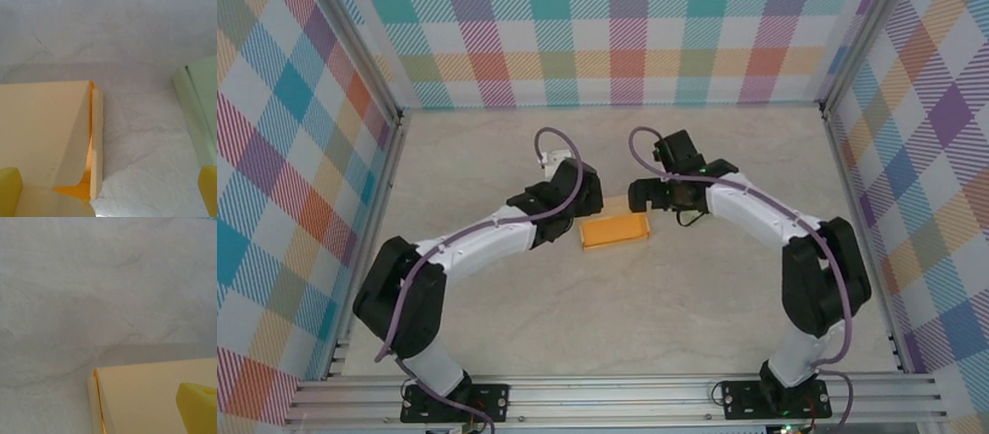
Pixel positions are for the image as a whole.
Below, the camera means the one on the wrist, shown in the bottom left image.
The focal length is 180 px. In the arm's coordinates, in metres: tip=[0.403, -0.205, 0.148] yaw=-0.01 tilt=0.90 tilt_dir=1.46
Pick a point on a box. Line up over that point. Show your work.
Box: at (161, 398)
Where the gripper would land: (74, 401)
Offset right in the picture ~ 0.081 m
Offset up in the picture ~ 0.001 m
Picture right, in the arm's axes = (cos(yaw), sin(yaw)) = (cos(-0.01), sin(-0.01)) = (1.000, -0.010)
Picture up, in the arm's axes = (-sin(yaw), cos(yaw)) = (0.010, 1.000)
Move = offset right * picture right + offset up * picture up = 0.081 * (1.000, -0.010) + 0.001 * (0.010, 1.000) = (0.081, 0.000) m
New position = tip + move = (0.403, -0.205) + (0.081, 0.000) = (0.484, -0.205) m
Distance to move = sqrt(0.081**2 + 0.000**2) = 0.081 m
Lined up before the move (within 0.02 m)? 0.081 >= 0.02, so no
